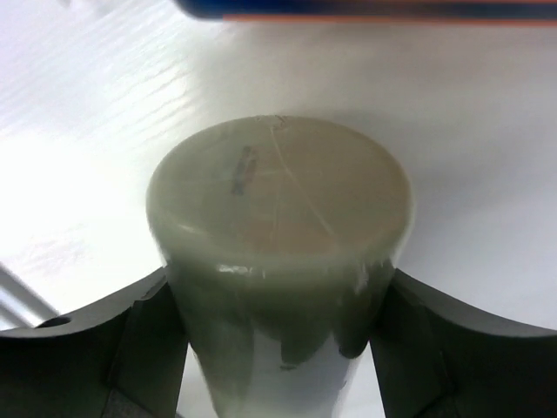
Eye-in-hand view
| distance camera to the spot at column 455, row 394 (cm) | 6.5 |
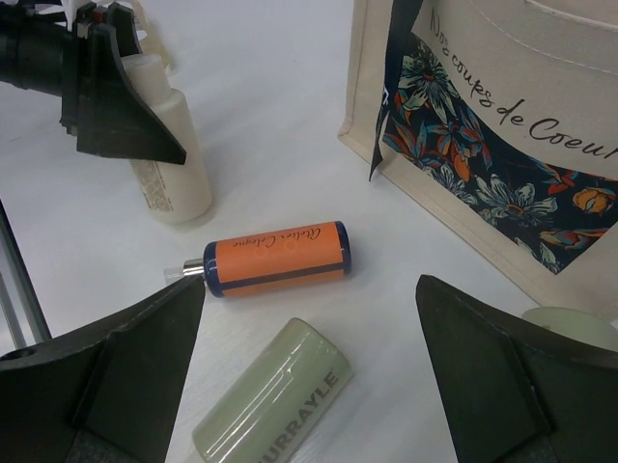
| distance camera to the spot at column 352, row 58 (cm) | 38.4 |
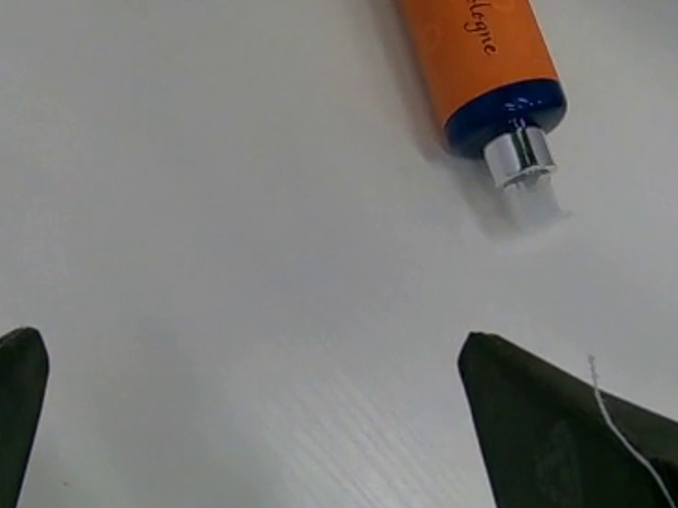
| distance camera to the spot at column 80, row 484 (cm) | 29.0 |
